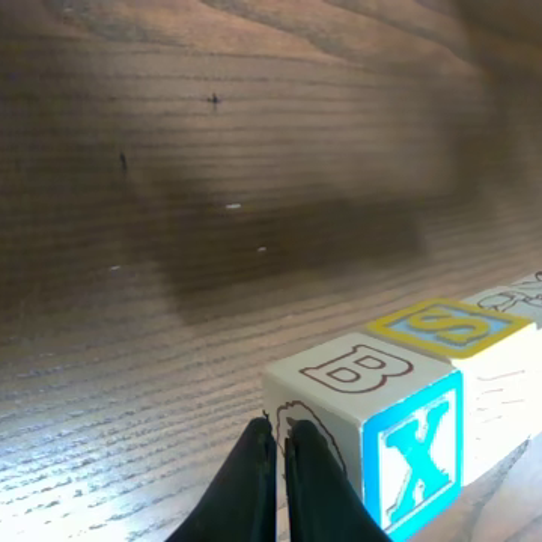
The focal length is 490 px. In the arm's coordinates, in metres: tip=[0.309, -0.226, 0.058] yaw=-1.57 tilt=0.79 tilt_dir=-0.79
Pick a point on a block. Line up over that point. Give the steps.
Block: at (378, 393)
Spot straight below the gripper: (153, 393)
Gap right in the picture ≈ 0.011 m
Gap up in the picture ≈ 0.012 m
Picture right, in the arm's axes = (cos(yaw), sin(yaw)) = (cos(-1.57), sin(-1.57)) = (0.001, -1.000)
Picture up, in the arm's axes = (-sin(yaw), cos(yaw)) = (1.000, 0.001)
Move = gap right × picture right + gap up × picture up = 0.011 × (0.001, -1.000) + 0.012 × (1.000, 0.001) = (0.012, -0.011) m
New position = tip + move = (0.309, -0.226) + (0.012, -0.011) = (0.321, -0.237) m
Length of the move = √(0.012² + (-0.011)²) = 0.016 m
Lined up to begin with (within 0.02 m)? 0.016 < 0.02, so yes
